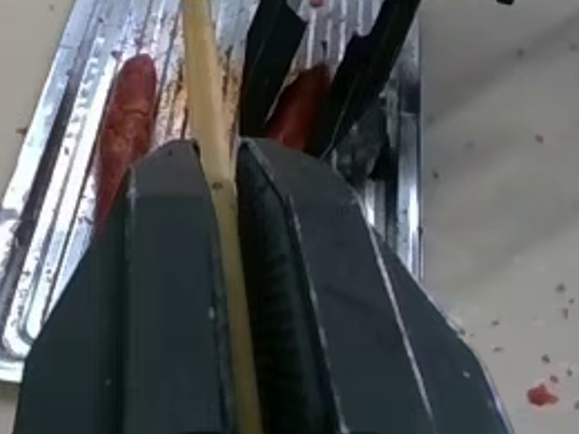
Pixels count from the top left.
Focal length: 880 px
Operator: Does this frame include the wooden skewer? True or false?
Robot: True
